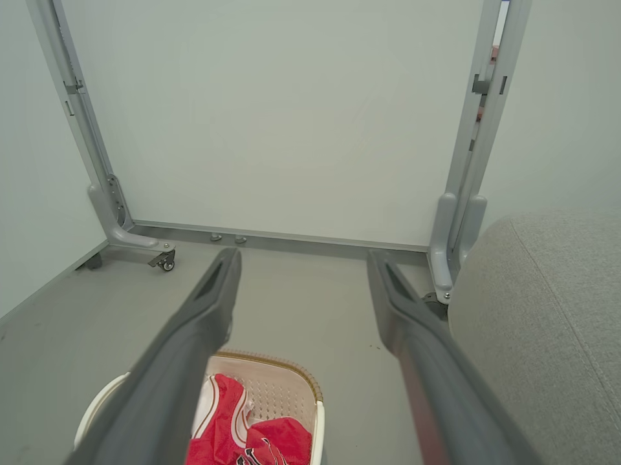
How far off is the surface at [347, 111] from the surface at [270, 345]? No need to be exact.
Looks like 552 mm.
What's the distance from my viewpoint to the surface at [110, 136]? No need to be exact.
I'd estimate 871 mm.
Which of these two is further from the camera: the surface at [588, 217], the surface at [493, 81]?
I'd go with the surface at [493, 81].
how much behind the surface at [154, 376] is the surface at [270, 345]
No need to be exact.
My estimate is 620 mm.
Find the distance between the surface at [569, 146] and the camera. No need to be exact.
Maybe 682 mm.
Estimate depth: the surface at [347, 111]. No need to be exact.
That's 733 mm.
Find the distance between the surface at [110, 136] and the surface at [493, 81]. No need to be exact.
969 mm or so.
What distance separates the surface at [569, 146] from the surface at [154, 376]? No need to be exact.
Estimated: 871 mm.
